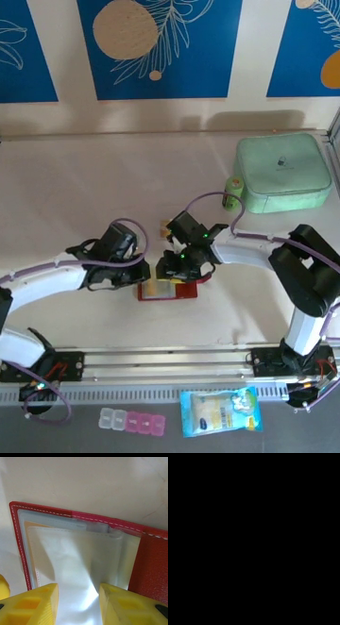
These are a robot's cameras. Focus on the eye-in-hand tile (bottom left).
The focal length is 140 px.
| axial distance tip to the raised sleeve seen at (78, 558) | 0.009 meters. |
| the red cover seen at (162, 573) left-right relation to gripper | Right. |
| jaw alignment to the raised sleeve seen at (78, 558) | 0.001 meters left / 0.020 meters up. |
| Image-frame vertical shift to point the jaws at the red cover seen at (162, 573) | Up. |
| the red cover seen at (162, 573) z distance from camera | 0.068 meters. |
